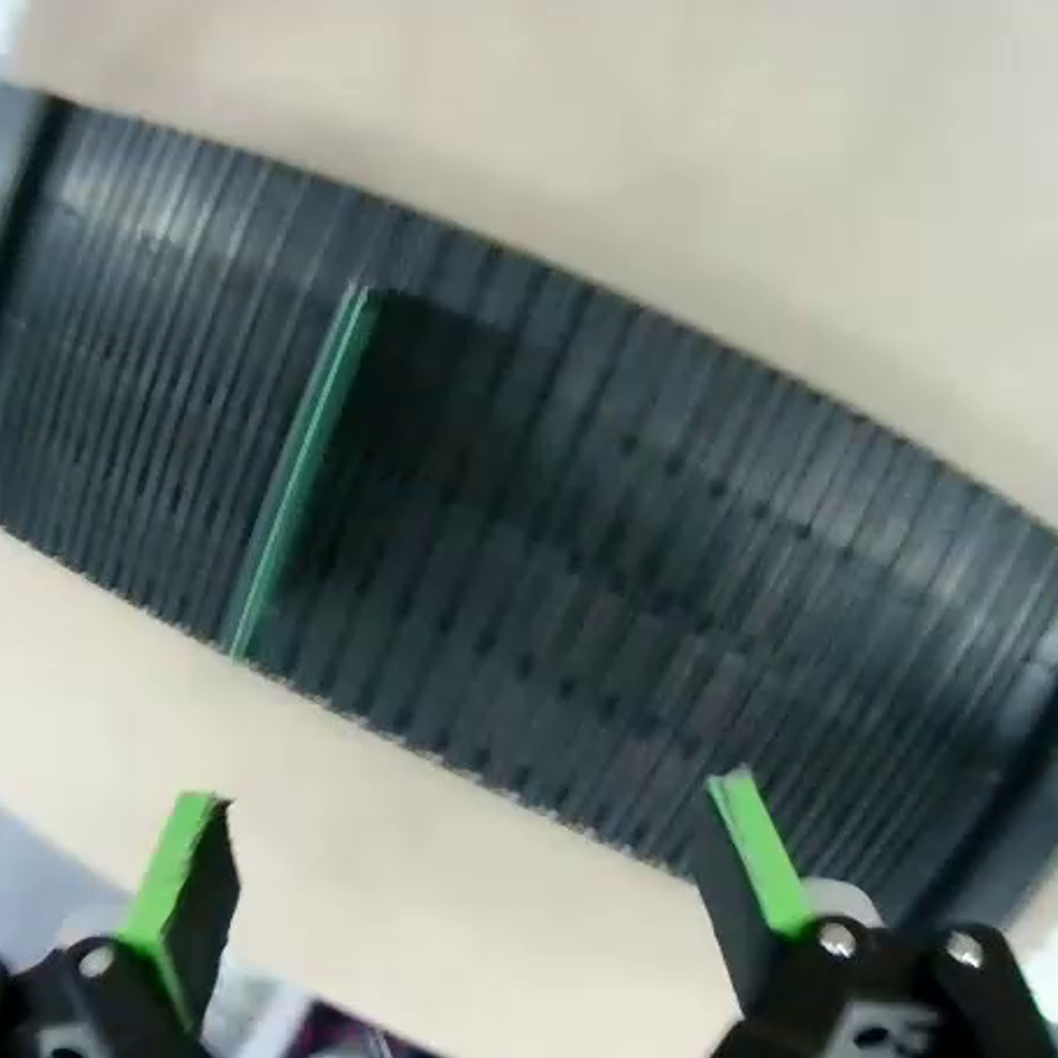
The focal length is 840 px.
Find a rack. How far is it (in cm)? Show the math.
Pixel: (705, 628)
Edges: (414, 747), (627, 303)
Size in pixels = sqrt((627 - 414)^2 + (747 - 303)^2) = 492 px
Physical size ≈ 17.2 cm
Distance = focal length * physical size / size in pixels = 840 * 17.2 / 492 = 29.4 cm
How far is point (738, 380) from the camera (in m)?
0.253
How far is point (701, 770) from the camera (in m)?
0.283
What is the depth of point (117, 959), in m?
0.094
